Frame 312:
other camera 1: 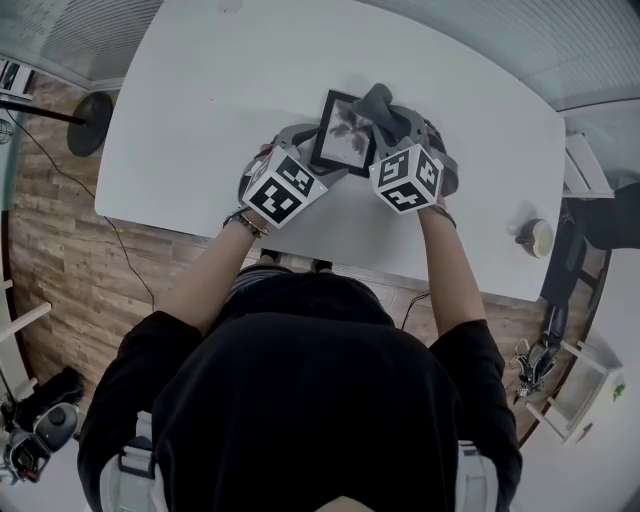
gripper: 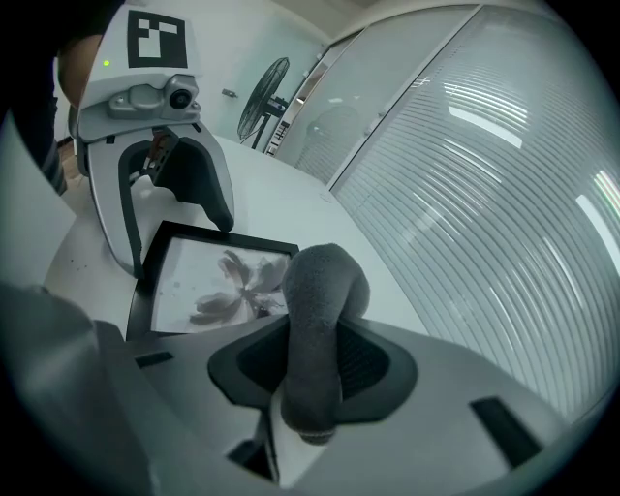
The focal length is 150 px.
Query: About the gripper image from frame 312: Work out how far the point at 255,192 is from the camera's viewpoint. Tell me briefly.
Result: It's about 25.0 centimeters away.
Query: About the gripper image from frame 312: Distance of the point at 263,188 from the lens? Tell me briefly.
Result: Depth: 27.7 centimeters.
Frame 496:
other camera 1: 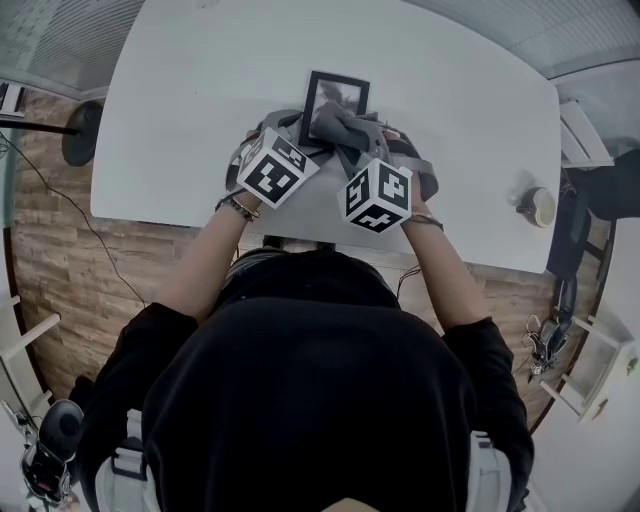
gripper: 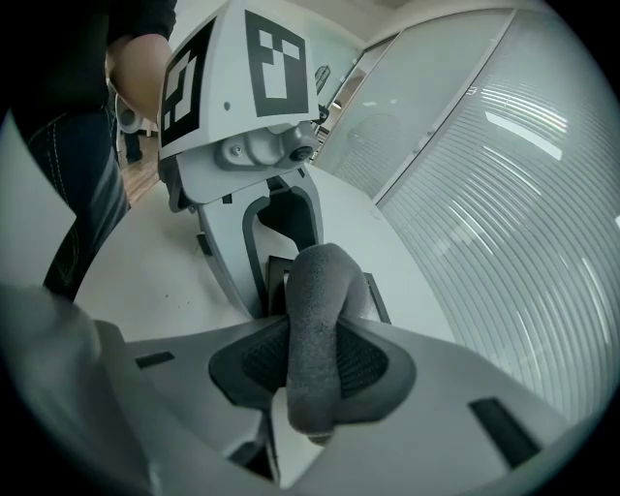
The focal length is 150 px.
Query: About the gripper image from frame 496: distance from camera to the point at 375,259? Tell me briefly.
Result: Maybe 27.3 centimeters.
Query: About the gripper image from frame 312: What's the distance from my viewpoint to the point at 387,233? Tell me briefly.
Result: About 40.1 centimeters from the camera.
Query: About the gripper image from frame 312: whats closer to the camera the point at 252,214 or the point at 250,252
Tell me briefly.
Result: Going with the point at 250,252.
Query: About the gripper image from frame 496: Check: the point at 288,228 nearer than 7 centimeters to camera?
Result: no
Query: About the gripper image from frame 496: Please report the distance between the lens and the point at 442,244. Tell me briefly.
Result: 35.4 centimeters, roughly.
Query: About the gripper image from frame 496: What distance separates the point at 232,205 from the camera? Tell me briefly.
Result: About 7.6 centimeters from the camera.
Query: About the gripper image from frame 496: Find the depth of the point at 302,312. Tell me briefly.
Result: 8.8 centimeters from the camera.
